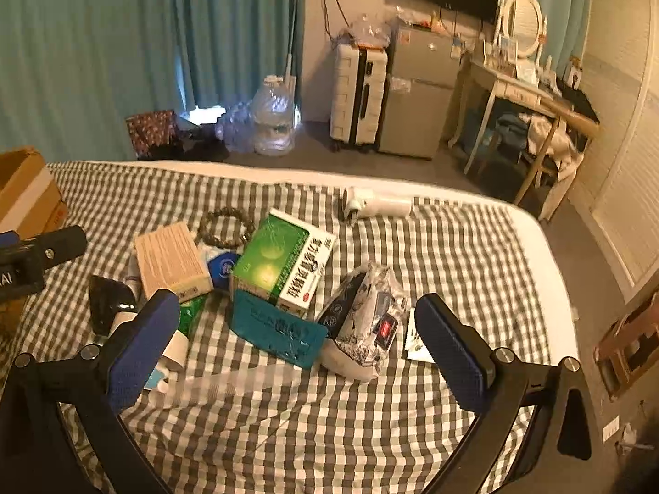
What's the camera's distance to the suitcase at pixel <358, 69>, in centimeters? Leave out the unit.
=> 137.7
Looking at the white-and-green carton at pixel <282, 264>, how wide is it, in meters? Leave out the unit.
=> 0.077
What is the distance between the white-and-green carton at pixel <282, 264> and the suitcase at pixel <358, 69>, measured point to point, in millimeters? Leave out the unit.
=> 1420
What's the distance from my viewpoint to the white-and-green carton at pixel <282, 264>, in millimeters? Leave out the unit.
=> 263
